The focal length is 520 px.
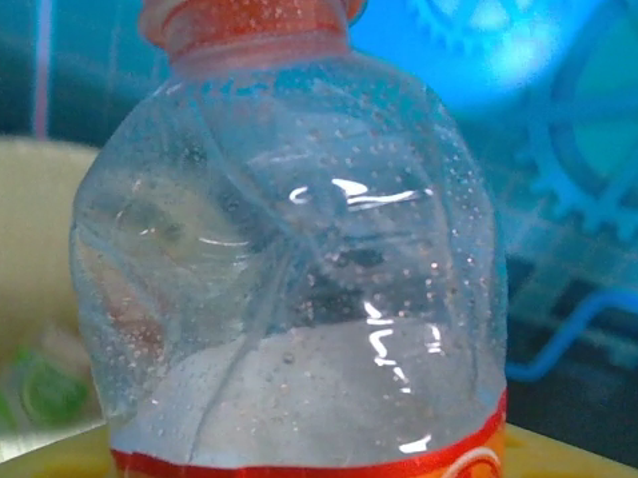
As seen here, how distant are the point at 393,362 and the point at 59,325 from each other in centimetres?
47.7

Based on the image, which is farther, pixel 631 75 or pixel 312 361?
pixel 631 75

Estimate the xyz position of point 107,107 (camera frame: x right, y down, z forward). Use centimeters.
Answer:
(-19.4, -12.0, 47.3)

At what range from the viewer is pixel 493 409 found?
65 mm

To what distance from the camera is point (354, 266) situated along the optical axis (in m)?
0.065

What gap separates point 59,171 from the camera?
40.3 cm

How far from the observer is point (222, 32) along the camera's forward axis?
8.3 centimetres

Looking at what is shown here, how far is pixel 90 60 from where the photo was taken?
451 mm

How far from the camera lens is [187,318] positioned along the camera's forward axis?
0.066 metres

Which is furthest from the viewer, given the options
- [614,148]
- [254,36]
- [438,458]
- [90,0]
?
[614,148]

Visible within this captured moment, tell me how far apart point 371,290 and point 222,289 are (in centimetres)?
1.9

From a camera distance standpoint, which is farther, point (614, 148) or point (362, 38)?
point (614, 148)

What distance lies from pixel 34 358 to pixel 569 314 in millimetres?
512

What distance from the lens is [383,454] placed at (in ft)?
0.180

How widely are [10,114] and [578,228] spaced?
0.553 meters

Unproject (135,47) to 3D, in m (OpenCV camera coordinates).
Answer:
(-0.157, -0.164, 0.443)

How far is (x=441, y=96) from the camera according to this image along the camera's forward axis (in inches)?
17.72

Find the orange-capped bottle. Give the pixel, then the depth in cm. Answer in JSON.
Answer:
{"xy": [294, 275], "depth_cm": 6.4}
